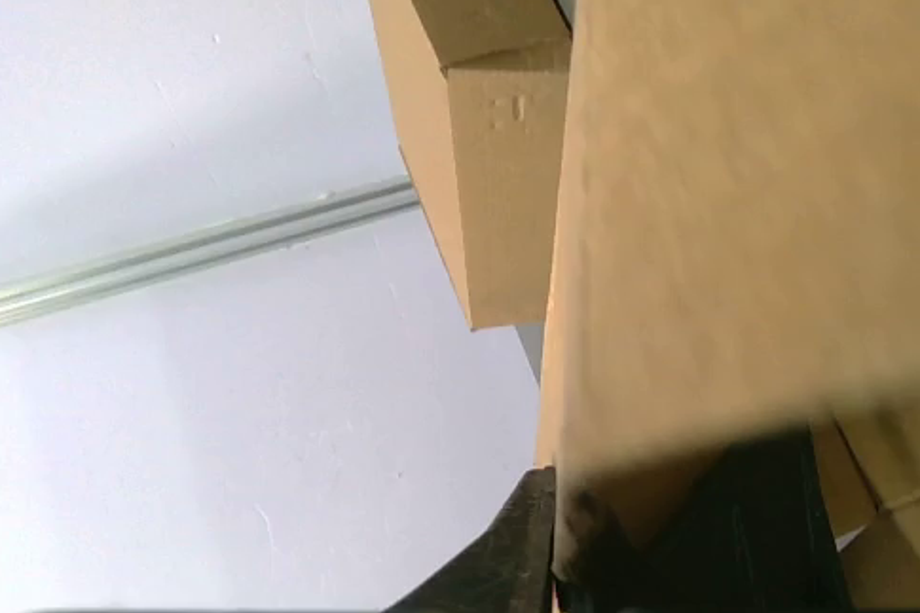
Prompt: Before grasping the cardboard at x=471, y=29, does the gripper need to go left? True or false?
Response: true

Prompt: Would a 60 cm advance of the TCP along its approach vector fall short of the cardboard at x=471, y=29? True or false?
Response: false

